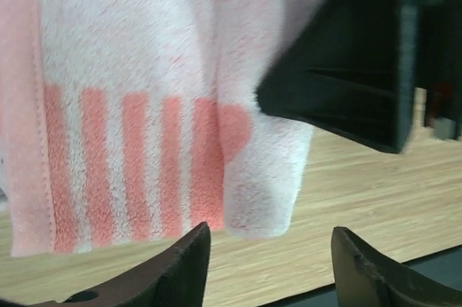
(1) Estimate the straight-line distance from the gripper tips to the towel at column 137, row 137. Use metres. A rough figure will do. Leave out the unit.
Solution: 0.08
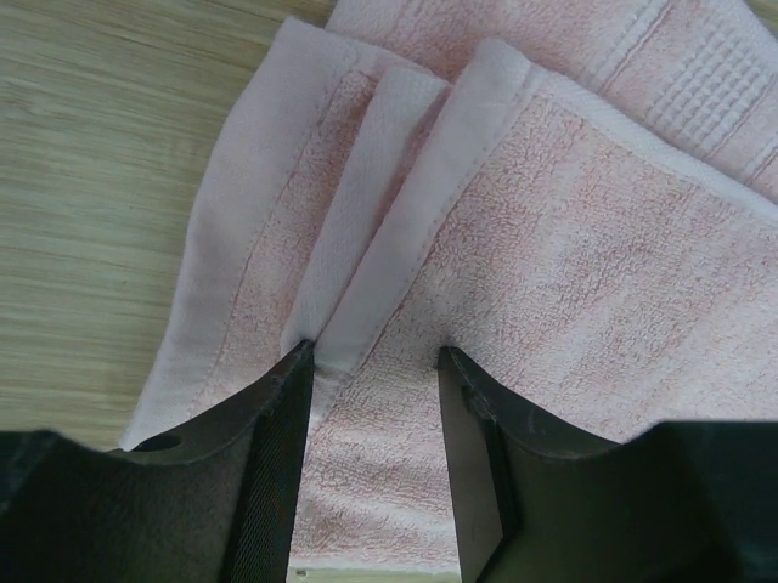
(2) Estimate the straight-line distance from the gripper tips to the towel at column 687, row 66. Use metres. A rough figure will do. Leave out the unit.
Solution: 0.12
